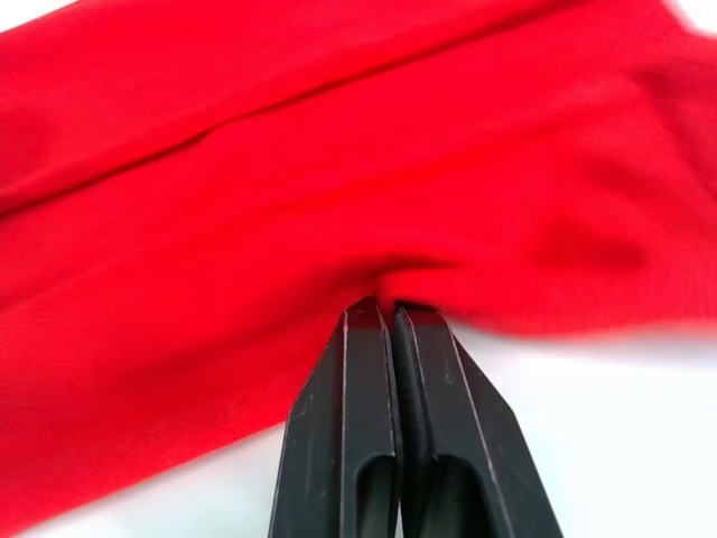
### How far would I have to move to get from the point at (119, 66) to the point at (187, 241) in a straight line in inches? Return JSON.
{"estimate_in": 2.8}

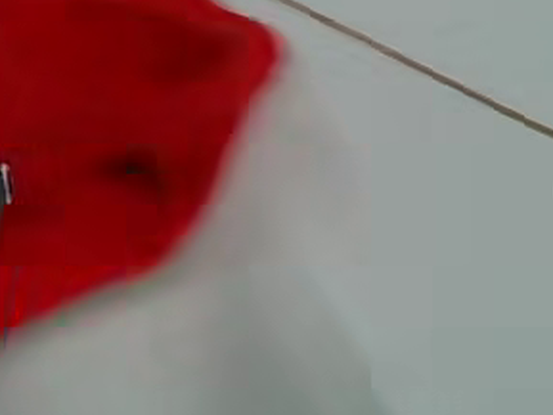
### How far would I have to move to get from the point at (282, 226) to the point at (301, 316) in a straight line in inches? Return JSON.
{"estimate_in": 0.7}

